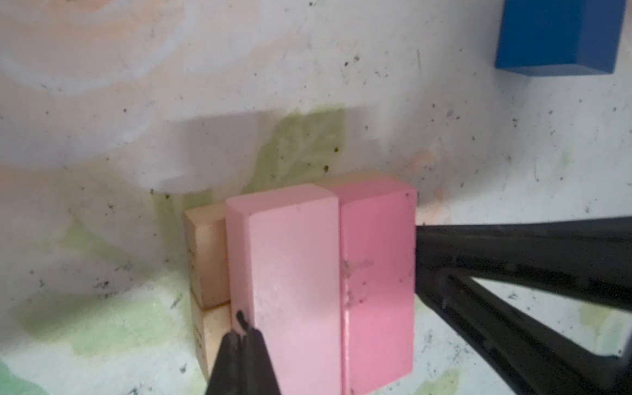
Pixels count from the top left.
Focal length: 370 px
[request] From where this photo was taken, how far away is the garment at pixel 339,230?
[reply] This photo doesn't show any garment.
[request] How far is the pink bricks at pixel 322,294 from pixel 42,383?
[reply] 8.5 cm
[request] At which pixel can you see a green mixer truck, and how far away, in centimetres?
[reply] This image doesn't seem to have a green mixer truck in it.
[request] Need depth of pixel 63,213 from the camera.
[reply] 9.3 cm
